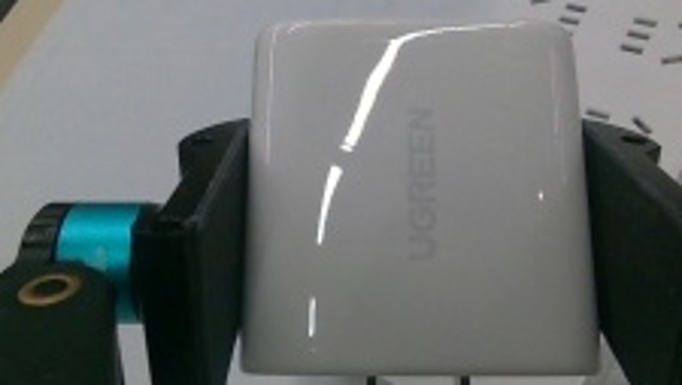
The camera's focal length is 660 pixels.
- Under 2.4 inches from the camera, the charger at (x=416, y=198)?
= no
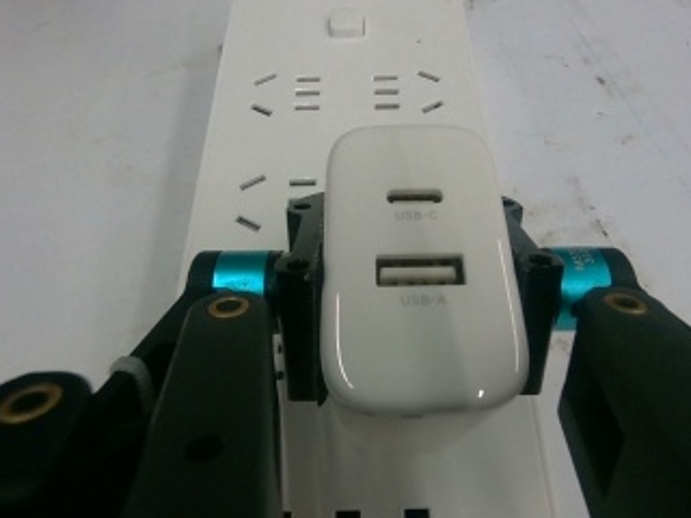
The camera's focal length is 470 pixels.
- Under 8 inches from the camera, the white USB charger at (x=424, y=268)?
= yes
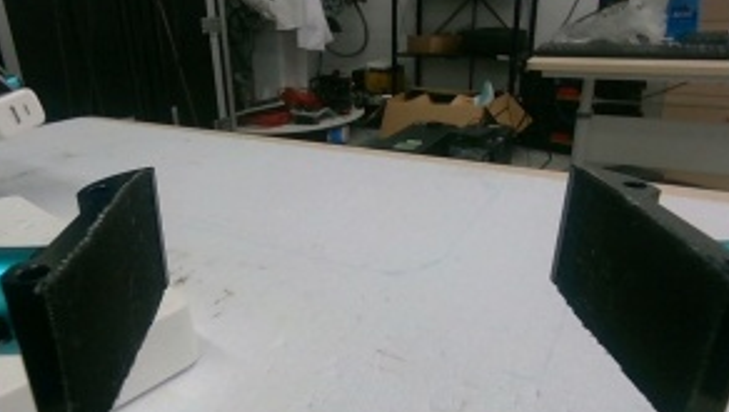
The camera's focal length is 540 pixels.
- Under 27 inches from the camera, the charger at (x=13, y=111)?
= yes
